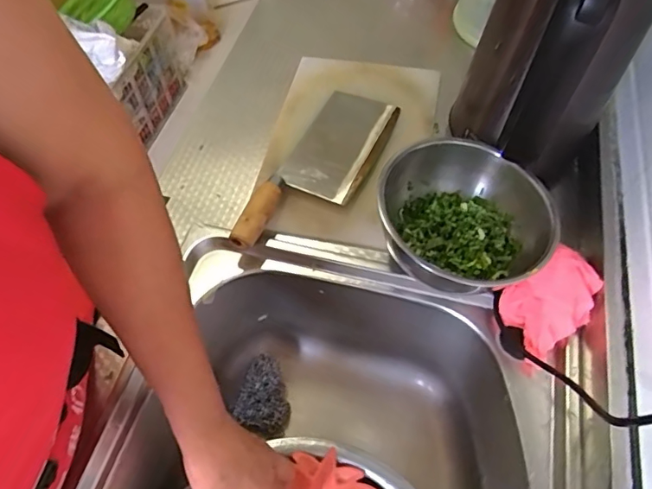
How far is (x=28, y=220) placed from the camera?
235 millimetres

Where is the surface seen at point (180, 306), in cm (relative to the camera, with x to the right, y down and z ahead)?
(-10.6, 4.5, 36.4)

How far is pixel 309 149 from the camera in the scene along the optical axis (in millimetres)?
614

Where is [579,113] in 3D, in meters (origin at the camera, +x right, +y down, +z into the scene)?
(0.276, -0.142, 0.544)

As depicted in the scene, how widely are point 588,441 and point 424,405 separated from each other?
0.215 m

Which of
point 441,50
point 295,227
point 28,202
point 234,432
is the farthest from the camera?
point 441,50

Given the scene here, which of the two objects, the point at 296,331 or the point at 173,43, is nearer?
the point at 296,331

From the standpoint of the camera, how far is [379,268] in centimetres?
53.2

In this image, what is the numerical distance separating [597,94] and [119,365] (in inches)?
22.10

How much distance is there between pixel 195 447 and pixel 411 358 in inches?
12.08

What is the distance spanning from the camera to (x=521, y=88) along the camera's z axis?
45.6 cm

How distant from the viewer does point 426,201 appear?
551 mm

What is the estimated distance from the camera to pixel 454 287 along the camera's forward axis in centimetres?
47.0

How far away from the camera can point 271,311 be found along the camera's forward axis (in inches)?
24.80

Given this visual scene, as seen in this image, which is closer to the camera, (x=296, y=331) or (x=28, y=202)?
(x=28, y=202)

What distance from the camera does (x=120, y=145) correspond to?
0.298 metres

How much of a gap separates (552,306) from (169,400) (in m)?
0.349

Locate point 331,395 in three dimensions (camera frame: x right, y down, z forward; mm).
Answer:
(7, 196, 650)

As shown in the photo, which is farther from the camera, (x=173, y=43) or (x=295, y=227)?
(x=173, y=43)

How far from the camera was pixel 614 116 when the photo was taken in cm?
58.8

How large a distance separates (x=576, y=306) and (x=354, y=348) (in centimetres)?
27.2

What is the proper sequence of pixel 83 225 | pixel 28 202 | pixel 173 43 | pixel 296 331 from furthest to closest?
pixel 173 43 > pixel 296 331 > pixel 83 225 > pixel 28 202

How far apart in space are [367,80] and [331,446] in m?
0.466
